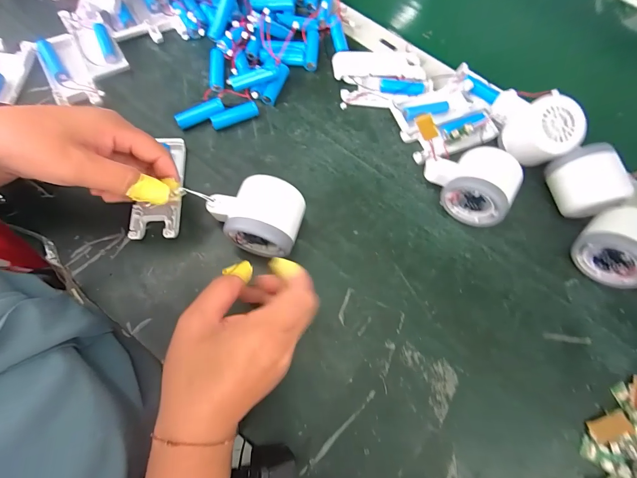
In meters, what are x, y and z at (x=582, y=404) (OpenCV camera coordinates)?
(0.230, 0.144, 0.280)

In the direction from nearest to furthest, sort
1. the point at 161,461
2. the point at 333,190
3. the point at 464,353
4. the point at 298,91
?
the point at 161,461 → the point at 464,353 → the point at 333,190 → the point at 298,91

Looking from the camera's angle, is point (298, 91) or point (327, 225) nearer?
point (327, 225)

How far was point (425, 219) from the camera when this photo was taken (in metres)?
0.331

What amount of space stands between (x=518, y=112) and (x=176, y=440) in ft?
1.324

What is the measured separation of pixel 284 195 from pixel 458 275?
18.4 centimetres

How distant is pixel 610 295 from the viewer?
317 mm

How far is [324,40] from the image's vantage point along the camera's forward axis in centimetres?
39.9

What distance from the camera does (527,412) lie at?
10.85 inches

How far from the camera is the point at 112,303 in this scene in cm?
27.4

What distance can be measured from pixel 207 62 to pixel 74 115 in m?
0.192

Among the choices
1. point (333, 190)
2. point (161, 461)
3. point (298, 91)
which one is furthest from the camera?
point (298, 91)

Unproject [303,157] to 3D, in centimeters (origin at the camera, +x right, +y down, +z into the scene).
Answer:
(-1.6, -8.7, 34.4)

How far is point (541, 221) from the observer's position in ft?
1.113

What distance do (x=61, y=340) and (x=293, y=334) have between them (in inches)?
7.27

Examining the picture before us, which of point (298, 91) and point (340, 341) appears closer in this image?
point (340, 341)

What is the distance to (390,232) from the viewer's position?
0.324m

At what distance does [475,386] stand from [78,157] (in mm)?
357

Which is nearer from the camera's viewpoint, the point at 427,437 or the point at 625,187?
the point at 427,437

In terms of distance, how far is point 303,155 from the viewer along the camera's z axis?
345mm

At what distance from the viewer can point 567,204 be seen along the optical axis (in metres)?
0.319

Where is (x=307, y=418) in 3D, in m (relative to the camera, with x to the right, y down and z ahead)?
(-0.009, 0.143, 0.257)

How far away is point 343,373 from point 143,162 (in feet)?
0.795
